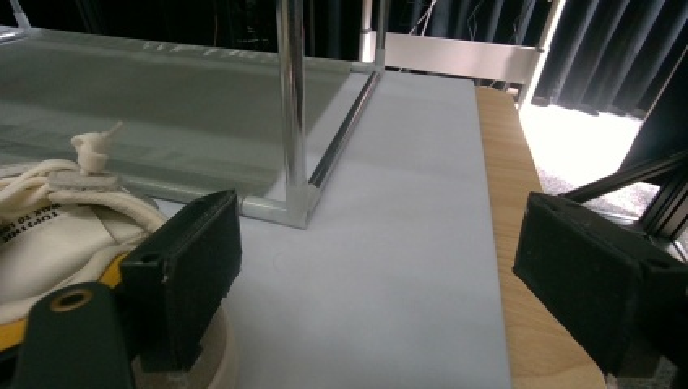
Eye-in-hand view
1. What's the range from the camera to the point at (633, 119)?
about 1891 mm
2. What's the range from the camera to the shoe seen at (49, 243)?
about 107 mm
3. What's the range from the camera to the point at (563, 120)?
about 1852 mm
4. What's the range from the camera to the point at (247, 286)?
about 157 mm
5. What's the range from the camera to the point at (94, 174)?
about 113 mm
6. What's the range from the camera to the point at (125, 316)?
about 62 mm
